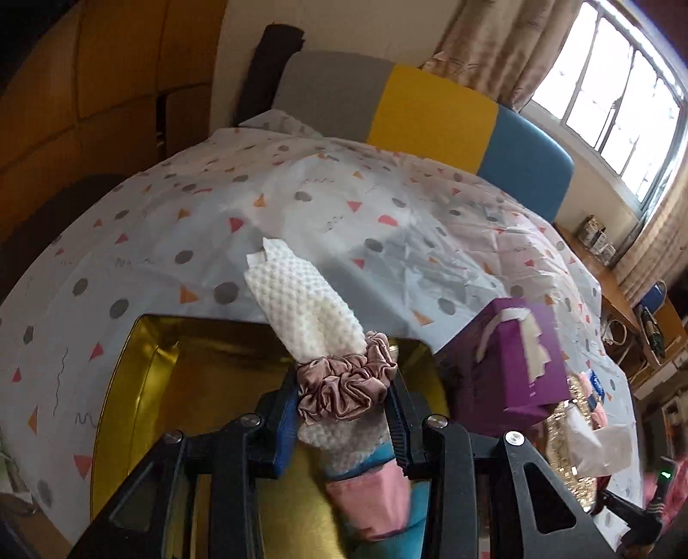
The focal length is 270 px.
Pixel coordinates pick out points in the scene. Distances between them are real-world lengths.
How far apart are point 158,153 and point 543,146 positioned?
1.509 metres

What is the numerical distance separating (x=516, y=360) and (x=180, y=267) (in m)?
0.369

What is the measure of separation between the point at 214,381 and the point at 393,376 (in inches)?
7.20

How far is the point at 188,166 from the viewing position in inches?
19.63

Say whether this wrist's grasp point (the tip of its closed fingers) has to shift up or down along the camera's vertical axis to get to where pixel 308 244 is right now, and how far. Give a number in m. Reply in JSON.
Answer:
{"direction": "up", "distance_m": 0.109}

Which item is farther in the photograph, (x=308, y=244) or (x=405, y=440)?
(x=308, y=244)

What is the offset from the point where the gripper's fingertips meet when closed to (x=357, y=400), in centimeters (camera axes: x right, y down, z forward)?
(0.7, 0.5, -3.0)

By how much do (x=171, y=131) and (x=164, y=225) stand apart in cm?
90.2

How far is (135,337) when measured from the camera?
0.180m

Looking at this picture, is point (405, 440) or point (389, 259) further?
point (389, 259)

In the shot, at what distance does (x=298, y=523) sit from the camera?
6.00 inches

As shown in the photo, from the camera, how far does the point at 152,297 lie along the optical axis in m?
0.256

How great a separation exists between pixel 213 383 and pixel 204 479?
91 millimetres

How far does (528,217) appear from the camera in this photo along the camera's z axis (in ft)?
1.980

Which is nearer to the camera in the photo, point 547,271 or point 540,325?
point 540,325

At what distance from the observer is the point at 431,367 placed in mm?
225

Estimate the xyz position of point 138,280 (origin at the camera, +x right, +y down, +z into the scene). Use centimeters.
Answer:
(-26.1, -2.6, 26.5)

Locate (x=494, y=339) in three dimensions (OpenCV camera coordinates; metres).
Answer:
(0.119, 0.030, 0.180)

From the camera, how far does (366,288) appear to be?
328 millimetres

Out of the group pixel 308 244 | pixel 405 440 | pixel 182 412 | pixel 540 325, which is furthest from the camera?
pixel 308 244

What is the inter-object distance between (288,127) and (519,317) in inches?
34.14

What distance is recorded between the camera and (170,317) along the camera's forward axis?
0.640 ft

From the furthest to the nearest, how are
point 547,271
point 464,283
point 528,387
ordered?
1. point 547,271
2. point 464,283
3. point 528,387

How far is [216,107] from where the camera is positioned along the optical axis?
0.975 meters

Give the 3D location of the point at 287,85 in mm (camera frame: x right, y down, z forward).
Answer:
(-189, -756, 686)

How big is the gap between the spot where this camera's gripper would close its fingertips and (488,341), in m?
0.129

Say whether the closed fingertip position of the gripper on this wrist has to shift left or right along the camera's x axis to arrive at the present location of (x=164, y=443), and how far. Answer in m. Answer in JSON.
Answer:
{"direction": "left", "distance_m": 0.054}
